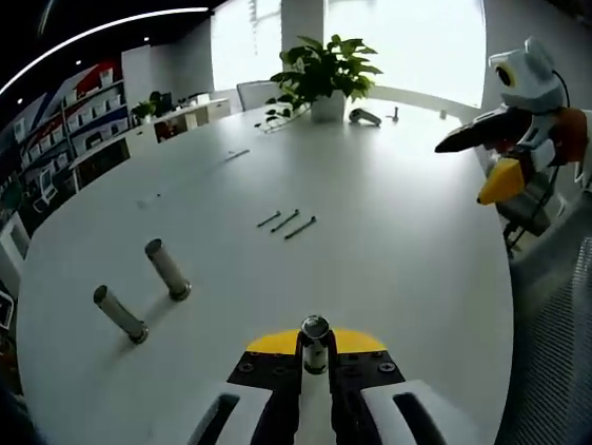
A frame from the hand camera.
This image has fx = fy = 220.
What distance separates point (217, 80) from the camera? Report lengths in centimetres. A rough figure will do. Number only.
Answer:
336
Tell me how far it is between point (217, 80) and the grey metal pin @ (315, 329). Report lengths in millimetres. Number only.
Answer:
4472
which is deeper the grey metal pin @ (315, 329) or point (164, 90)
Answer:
point (164, 90)
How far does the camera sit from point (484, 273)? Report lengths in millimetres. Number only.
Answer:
188
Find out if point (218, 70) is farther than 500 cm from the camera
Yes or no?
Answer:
no
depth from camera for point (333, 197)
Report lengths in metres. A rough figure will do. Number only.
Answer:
0.33
